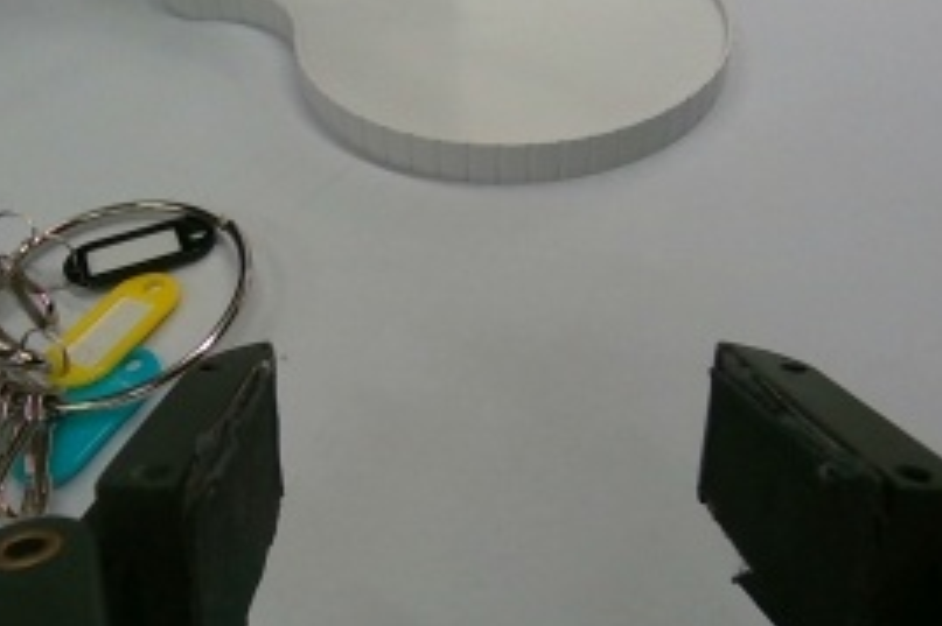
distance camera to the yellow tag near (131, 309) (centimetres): 23
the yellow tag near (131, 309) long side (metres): 0.05
